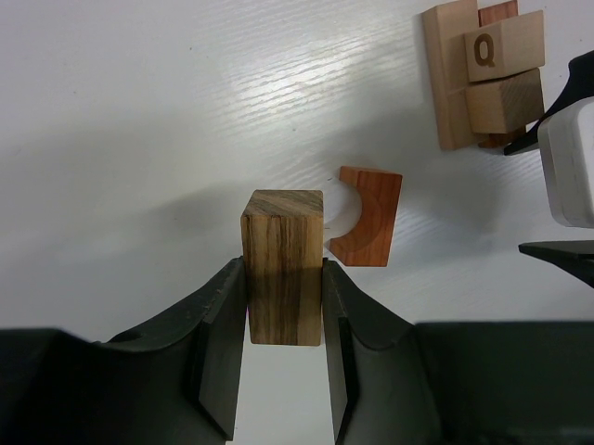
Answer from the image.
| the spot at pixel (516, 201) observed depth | 28.5cm |
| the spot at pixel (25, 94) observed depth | 18.3cm |
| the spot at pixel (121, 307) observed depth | 22.2cm |
